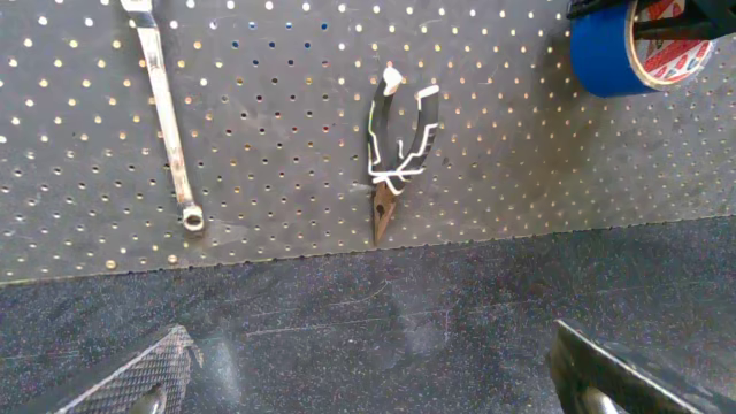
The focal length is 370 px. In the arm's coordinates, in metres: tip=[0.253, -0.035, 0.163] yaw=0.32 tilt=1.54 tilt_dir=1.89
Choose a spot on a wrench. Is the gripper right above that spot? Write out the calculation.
Wrench: pixel (161, 104)
Where the gripper would land: below the picture
Gap right in the picture ≈ -0.165 m
Gap up in the picture ≈ 0.207 m
Picture right, in the arm's axes = (cos(yaw), sin(yaw)) = (cos(0.32), sin(0.32)) = (0.949, 0.315)
Picture up, in the arm's axes = (-sin(yaw), cos(yaw)) = (-0.315, 0.949)
Move = gap right × picture right + gap up × picture up = -0.165 × (0.949, 0.315) + 0.207 × (-0.315, 0.949) = (-0.222, 0.144) m
New position = tip + move = (0.253, -0.035) + (-0.222, 0.144) = (0.031, 0.109) m
Length of the move = √((-0.222)² + 0.144²) = 0.265 m
Lined up (within 0.02 m)? 0.265 ≥ 0.02, so no
